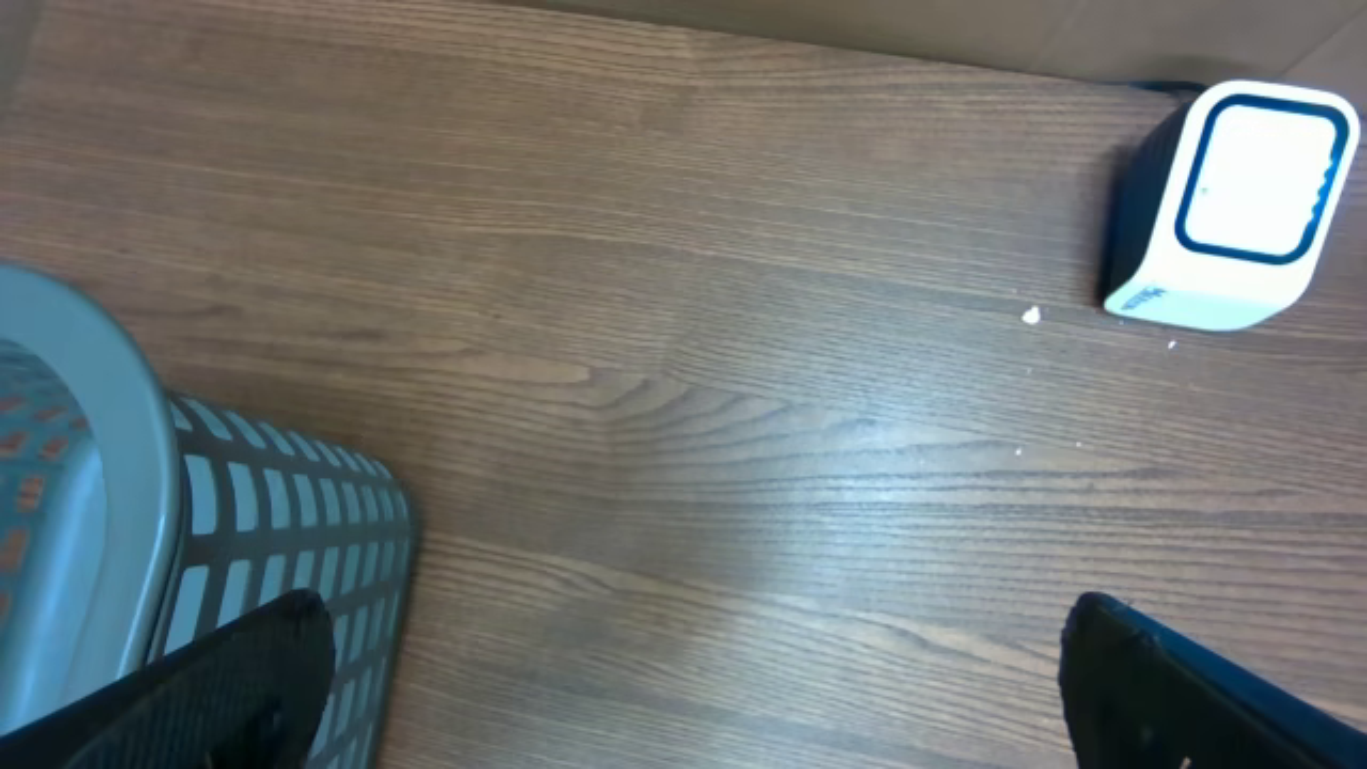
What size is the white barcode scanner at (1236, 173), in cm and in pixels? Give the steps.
Actual span: about 14.0 cm
Edge pixels: (1196, 328), (1260, 84)
Apparent span = sqrt((1260 - 1196)^2 + (328 - 84)^2) = 252 px
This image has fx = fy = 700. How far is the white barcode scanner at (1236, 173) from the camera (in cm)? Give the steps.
Depth = focal length * actual span / apparent span = 700 * 14.0 / 252 = 38.9 cm
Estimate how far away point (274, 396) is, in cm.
46.8
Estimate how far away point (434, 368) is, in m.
0.466
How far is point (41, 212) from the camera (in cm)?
49.9
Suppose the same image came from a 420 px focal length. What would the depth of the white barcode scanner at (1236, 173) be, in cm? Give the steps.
Depth = focal length * actual span / apparent span = 420 * 14.0 / 252 = 23.3 cm
